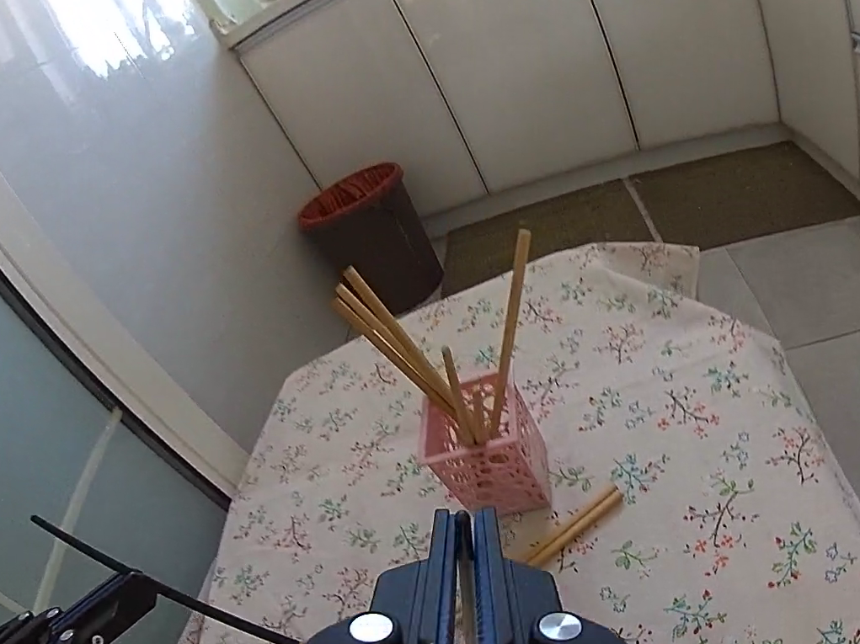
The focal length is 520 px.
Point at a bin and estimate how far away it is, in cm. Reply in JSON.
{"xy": [364, 225], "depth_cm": 102.9}
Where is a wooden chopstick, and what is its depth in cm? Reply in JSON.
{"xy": [523, 236], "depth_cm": 34.5}
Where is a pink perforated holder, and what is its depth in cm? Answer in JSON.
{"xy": [504, 476], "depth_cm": 39.3}
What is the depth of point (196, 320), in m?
0.778
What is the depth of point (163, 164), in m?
0.739
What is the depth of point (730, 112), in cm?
102.4
